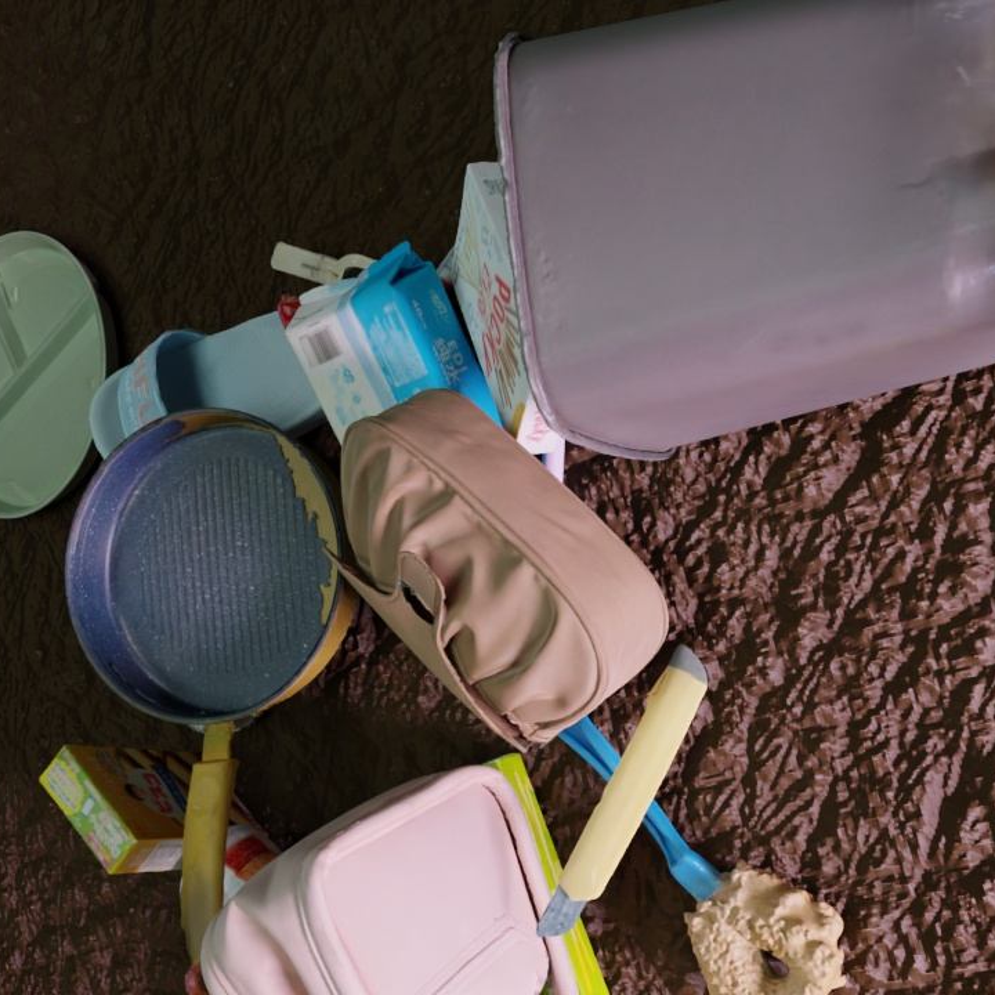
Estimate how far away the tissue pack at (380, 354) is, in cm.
77.3
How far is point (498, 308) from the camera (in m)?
0.706
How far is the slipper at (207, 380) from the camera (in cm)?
87.1
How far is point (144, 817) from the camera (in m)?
0.825
